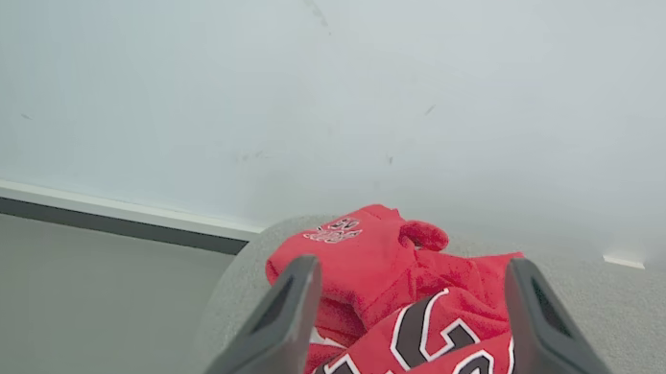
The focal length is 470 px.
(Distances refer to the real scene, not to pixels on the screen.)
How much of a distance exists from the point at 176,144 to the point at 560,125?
491 mm

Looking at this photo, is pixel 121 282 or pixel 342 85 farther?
pixel 121 282

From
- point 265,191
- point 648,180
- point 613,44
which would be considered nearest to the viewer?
point 613,44

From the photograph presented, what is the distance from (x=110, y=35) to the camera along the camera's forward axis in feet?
1.98

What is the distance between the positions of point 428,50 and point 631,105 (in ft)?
0.78

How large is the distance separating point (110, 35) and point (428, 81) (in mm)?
366

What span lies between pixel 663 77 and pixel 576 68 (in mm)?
97

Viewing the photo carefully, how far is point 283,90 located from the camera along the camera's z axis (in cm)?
57.8

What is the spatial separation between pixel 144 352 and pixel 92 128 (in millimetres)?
307

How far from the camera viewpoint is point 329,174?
24.73 inches

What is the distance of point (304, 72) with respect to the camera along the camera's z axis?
21.94 inches

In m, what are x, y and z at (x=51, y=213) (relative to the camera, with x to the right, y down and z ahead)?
(-0.428, 0.044, 0.800)

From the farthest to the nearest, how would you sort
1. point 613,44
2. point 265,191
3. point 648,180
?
point 265,191 > point 648,180 > point 613,44

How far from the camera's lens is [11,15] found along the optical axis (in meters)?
0.62

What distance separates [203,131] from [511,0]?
405 mm

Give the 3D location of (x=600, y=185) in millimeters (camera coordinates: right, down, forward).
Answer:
(340, -5, 557)

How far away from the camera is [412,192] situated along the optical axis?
62.0cm

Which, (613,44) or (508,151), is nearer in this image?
(613,44)

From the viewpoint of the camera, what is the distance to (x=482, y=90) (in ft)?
1.69

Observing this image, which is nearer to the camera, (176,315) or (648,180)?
(648,180)

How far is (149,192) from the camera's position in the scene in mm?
730

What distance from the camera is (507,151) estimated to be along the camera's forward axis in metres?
0.56

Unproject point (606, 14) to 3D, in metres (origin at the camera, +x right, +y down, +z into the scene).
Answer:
(0.269, -0.173, 0.443)
